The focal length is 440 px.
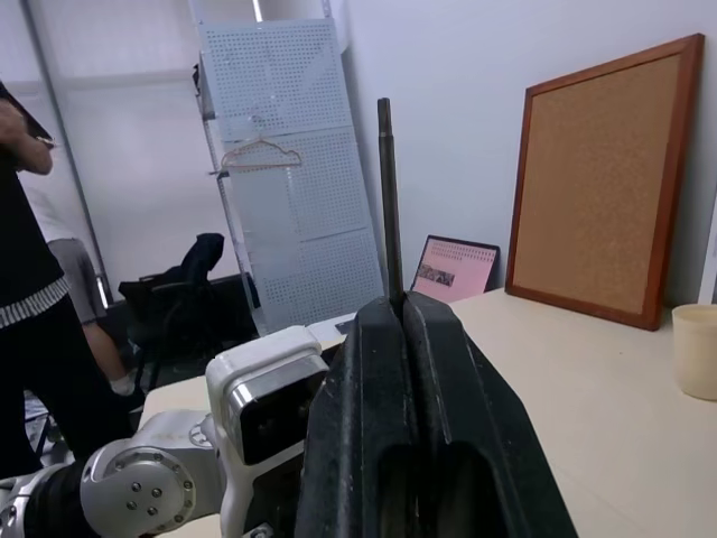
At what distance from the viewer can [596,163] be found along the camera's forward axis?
0.691 m

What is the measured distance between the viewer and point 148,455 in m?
0.237

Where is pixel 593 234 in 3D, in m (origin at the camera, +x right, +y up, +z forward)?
(0.390, 0.057, 0.715)

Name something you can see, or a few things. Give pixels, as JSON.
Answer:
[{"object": "person", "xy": [35, 280]}]

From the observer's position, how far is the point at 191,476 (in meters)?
0.237

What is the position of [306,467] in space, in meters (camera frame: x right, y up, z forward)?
(-0.007, -0.027, 0.061)

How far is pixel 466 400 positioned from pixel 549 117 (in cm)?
82.3

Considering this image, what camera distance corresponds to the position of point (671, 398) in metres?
0.459

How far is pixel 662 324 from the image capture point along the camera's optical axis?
617 mm

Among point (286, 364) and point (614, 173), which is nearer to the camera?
point (286, 364)

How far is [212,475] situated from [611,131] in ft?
2.316

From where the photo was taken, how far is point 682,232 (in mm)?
615

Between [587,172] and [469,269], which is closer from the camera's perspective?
[587,172]

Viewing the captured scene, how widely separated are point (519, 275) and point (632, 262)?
0.728ft

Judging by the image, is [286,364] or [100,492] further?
[100,492]

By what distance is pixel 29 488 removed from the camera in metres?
0.256

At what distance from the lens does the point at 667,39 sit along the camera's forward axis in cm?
60.2

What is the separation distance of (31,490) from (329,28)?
1.597 m
